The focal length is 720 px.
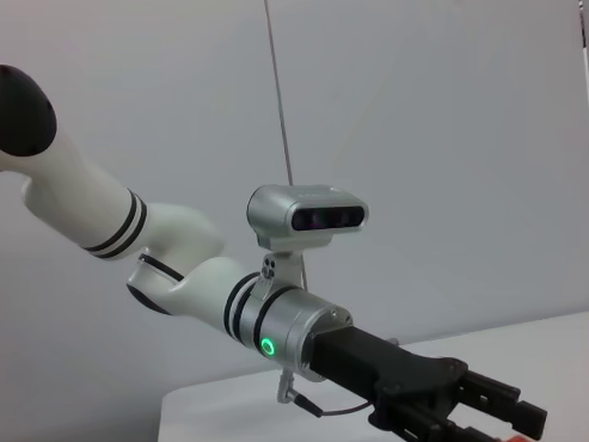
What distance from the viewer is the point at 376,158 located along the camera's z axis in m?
0.88

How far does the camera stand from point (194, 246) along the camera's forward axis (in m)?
0.60

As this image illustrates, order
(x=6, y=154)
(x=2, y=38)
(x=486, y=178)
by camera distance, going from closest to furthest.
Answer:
1. (x=6, y=154)
2. (x=2, y=38)
3. (x=486, y=178)

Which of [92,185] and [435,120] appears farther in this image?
[435,120]

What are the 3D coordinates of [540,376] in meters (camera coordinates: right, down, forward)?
(0.249, 0.158, 0.725)

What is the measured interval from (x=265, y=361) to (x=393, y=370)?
1.466ft

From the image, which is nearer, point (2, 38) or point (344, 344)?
point (344, 344)

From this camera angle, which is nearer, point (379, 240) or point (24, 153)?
point (24, 153)

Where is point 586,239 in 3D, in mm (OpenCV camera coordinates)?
(385, 24, 946)

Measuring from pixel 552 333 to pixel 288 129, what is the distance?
0.40 meters

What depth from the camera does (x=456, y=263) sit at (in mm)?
919

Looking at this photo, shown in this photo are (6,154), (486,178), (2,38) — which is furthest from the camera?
(486,178)

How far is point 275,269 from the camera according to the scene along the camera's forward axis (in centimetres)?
54.1

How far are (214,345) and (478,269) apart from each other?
34.8cm

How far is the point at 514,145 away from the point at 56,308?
588 millimetres

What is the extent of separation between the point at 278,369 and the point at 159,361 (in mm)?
143

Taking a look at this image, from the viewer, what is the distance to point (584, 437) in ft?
1.87

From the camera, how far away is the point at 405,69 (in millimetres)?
874

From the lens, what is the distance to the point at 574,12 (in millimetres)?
903

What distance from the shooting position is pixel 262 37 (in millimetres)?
839

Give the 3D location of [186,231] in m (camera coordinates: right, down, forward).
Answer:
(-0.088, 0.008, 0.595)

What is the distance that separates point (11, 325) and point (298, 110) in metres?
0.41

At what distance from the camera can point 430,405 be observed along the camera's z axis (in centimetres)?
44.1
